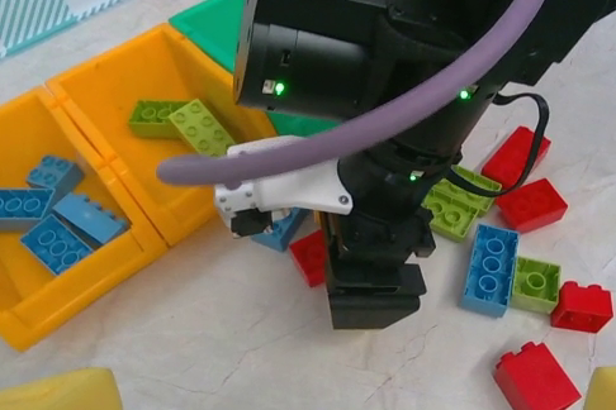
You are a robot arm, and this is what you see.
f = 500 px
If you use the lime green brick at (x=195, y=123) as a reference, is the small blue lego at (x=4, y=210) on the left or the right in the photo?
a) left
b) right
a)
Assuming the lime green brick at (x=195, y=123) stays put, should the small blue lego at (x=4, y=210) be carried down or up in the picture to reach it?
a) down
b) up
b)
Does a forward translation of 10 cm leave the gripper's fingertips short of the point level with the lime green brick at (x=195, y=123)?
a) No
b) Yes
b)
